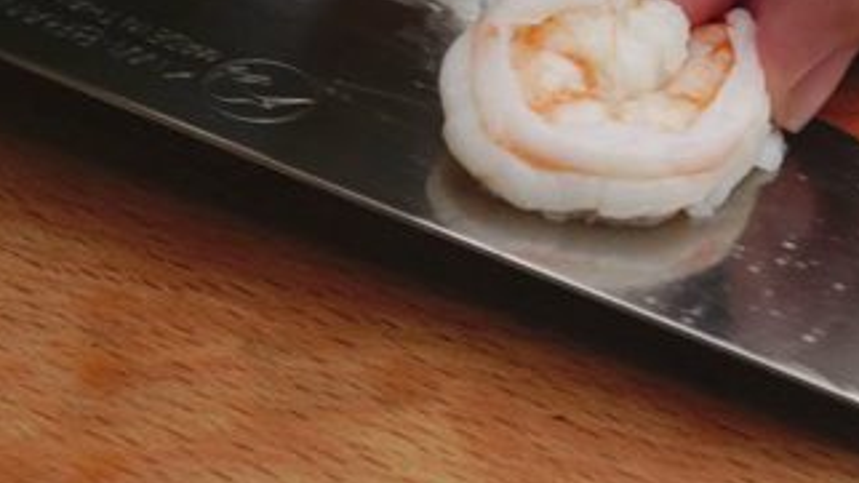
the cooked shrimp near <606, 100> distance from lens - 0.341m
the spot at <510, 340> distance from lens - 0.344m
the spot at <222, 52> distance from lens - 0.353m
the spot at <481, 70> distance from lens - 0.339m
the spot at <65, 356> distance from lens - 0.335m
